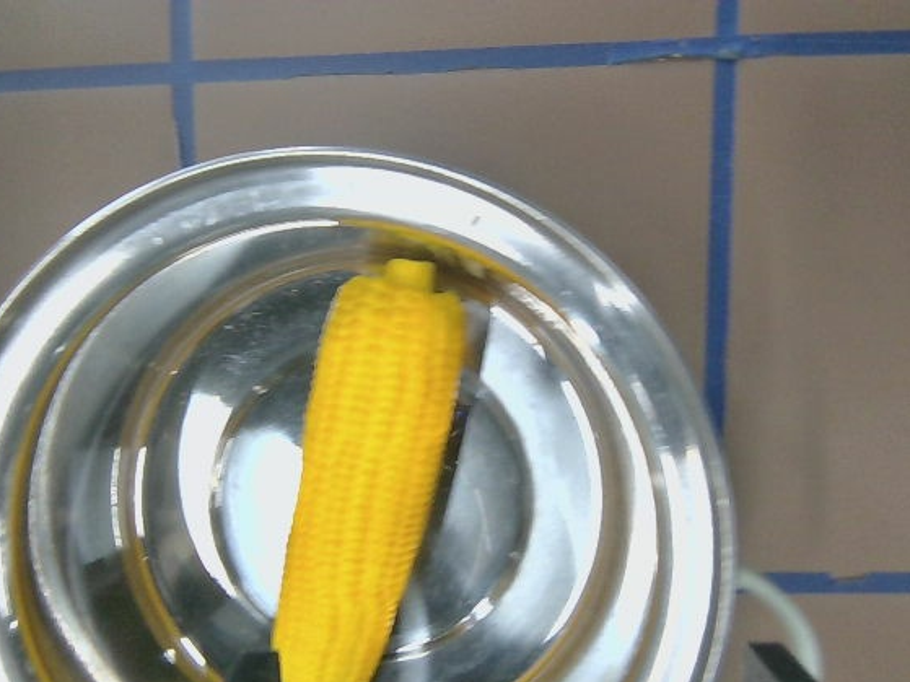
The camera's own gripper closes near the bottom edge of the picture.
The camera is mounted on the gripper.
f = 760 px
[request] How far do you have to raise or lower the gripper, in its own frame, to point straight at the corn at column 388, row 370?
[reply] 2.1 inches up
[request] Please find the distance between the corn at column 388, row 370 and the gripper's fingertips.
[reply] 5.1 inches
